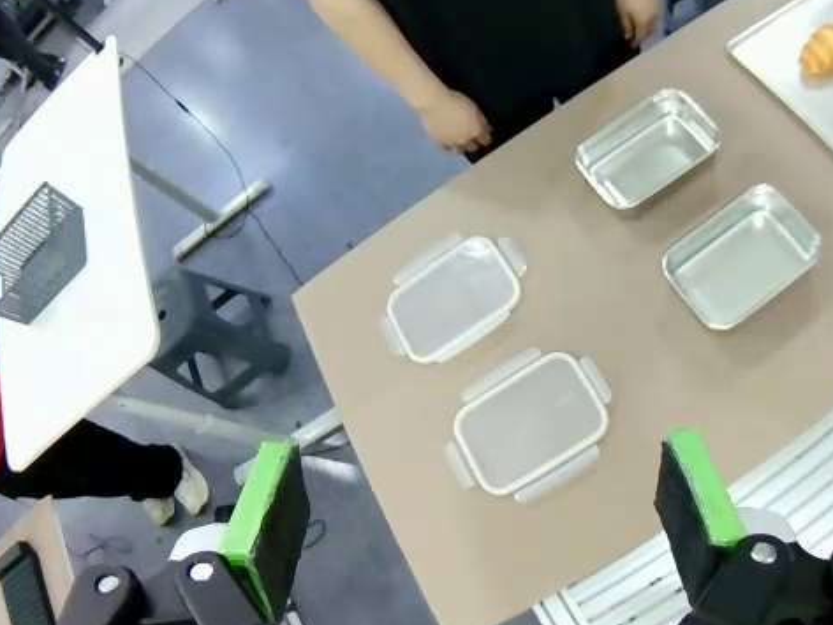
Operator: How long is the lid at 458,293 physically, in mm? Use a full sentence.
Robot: The length of the lid at 458,293 is about 224 mm.
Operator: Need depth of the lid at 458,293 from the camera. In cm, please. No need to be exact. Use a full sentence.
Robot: Relative to the camera, the lid at 458,293 sits at a depth of 91 cm.
